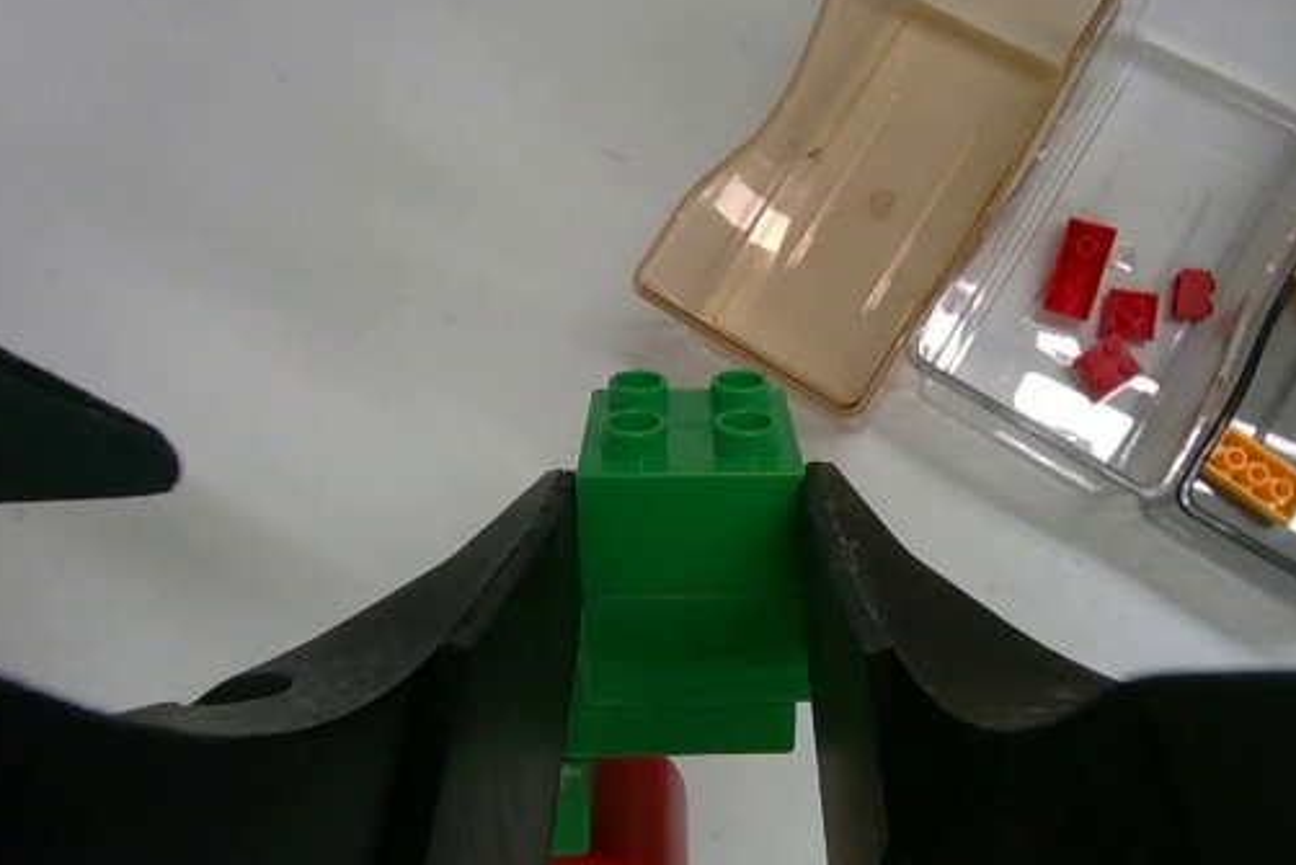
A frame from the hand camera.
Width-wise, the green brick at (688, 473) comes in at 3 centimeters.
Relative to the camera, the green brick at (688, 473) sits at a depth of 14 centimeters.
